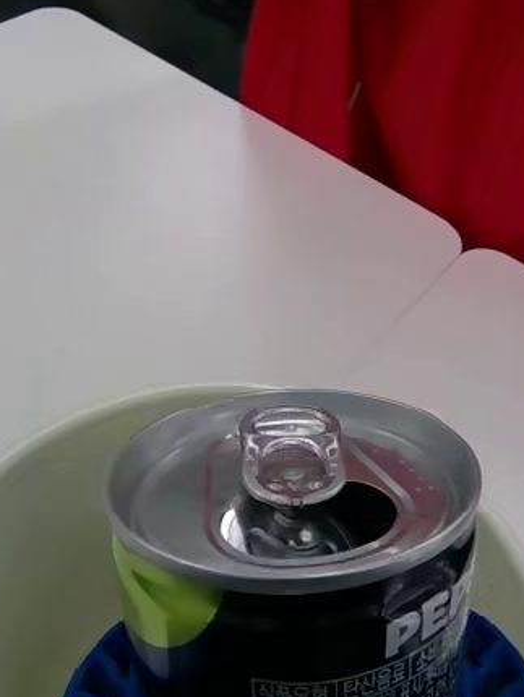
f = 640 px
Is distance camera to the spot at (351,282) smaller than 40 cm?
nope
Checking: how far is the spot at (172,381) from my camera right now?
50.5 cm
Depth comparison between the spot at (370,253) and the spot at (78,376): which is farther?
the spot at (370,253)
What's the distance from my viewpoint to the spot at (260,320)?
55.0 cm
